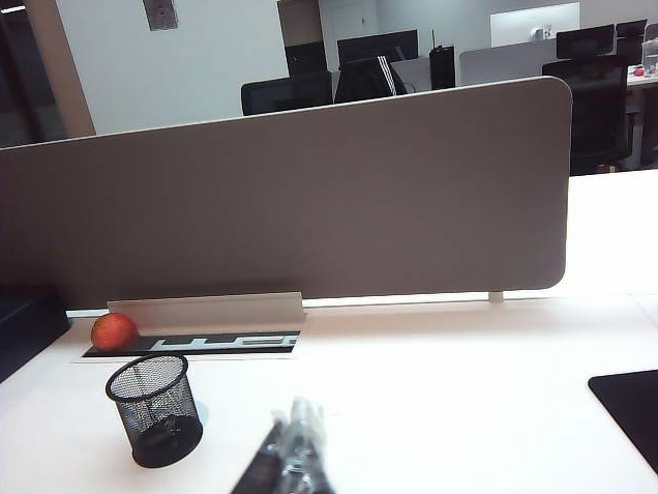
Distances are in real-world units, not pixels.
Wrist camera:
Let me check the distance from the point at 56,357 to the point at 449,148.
Around 736 mm.
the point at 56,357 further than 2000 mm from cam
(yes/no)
no
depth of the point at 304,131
It's 709 mm away.
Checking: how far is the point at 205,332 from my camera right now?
About 822 mm from the camera.
